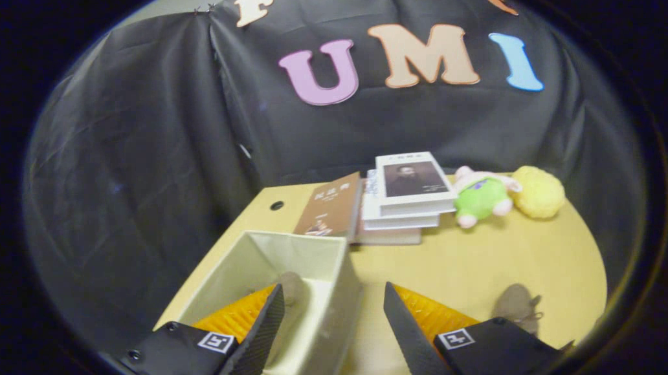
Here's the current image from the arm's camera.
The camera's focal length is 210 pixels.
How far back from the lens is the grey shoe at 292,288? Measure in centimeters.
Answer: ~35.1 centimeters
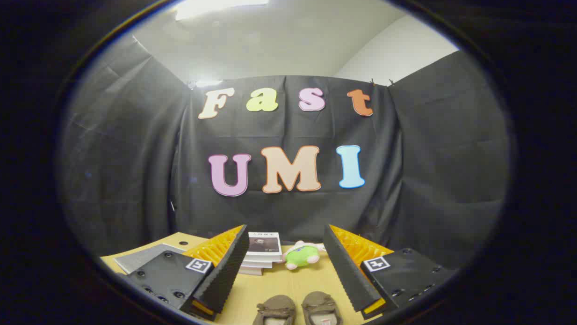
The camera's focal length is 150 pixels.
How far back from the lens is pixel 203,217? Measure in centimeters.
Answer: ~86.9 centimeters
